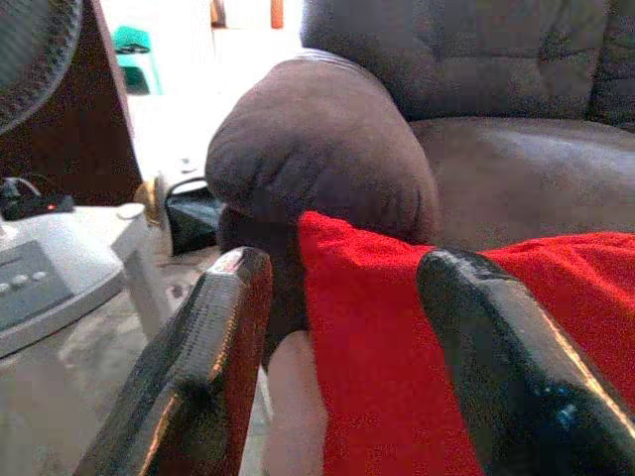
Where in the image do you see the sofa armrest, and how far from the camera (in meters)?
(318, 149), 0.394 meters

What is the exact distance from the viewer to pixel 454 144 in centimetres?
67.8

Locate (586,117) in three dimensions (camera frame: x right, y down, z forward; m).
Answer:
(0.597, -0.272, 0.888)

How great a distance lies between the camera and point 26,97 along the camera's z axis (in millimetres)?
390

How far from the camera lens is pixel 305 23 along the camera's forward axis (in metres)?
0.84

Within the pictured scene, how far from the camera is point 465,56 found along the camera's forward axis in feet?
2.72

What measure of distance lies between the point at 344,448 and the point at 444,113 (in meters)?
0.71

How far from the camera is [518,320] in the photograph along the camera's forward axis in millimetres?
66

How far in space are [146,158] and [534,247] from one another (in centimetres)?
109.2

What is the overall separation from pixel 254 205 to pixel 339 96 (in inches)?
7.16

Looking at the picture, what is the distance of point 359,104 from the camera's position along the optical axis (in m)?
0.48

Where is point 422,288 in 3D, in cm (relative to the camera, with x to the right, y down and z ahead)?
(2.7, 1.4, 10.8)

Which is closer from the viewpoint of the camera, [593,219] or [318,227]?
[318,227]

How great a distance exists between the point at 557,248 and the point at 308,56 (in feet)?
1.90

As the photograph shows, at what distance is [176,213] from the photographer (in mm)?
1049

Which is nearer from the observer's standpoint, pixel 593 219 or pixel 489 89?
pixel 593 219

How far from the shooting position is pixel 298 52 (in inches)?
32.35

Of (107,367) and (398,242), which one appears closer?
(398,242)
